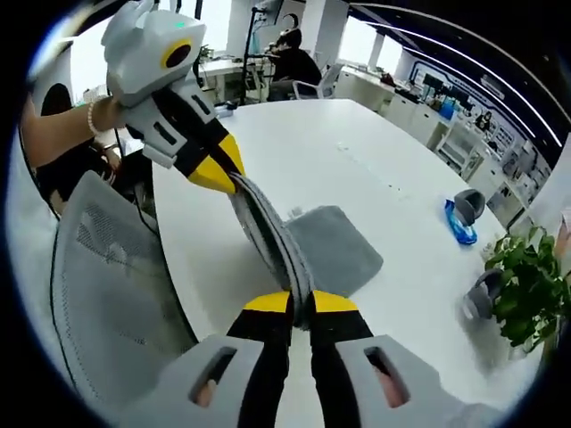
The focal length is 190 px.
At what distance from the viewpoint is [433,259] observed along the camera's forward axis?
36.2cm

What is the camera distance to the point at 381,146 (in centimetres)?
68.1

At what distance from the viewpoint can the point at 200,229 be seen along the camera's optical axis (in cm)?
33.3

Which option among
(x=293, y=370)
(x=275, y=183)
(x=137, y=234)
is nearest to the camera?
(x=293, y=370)

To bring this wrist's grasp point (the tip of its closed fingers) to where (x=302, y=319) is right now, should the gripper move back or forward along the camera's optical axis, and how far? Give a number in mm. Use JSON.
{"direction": "back", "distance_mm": 26}

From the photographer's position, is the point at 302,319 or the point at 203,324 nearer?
the point at 302,319

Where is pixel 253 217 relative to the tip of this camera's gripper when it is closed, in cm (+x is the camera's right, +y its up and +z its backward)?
(-4.6, 4.8, -2.6)

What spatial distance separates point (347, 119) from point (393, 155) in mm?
301

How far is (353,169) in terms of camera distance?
532 mm

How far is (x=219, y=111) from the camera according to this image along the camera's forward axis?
633mm

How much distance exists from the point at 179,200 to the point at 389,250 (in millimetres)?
478

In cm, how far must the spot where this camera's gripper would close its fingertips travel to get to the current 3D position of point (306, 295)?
1.9

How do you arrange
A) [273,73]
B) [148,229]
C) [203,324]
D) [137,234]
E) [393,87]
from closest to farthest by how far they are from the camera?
1. [203,324]
2. [137,234]
3. [148,229]
4. [273,73]
5. [393,87]

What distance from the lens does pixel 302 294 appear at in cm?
10.9

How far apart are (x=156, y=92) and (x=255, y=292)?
0.298 metres

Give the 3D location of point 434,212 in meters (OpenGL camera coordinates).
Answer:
(0.437, -0.013, -0.475)

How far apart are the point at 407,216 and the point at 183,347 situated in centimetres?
56.7

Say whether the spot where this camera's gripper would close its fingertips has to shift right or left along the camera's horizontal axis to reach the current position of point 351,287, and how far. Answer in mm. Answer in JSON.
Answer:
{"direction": "right", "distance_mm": 86}

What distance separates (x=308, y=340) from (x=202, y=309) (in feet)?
0.558

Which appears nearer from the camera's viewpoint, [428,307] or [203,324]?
[203,324]

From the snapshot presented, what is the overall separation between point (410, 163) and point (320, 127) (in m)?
0.395

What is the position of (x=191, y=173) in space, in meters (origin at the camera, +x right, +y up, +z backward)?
(-0.088, 0.030, -0.141)

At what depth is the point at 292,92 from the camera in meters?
1.880

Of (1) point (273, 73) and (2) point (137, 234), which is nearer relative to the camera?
(2) point (137, 234)

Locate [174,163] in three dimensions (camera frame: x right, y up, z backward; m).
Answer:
(-0.101, 0.038, -0.131)

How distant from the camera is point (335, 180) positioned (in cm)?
48.5

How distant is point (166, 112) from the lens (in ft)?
0.451
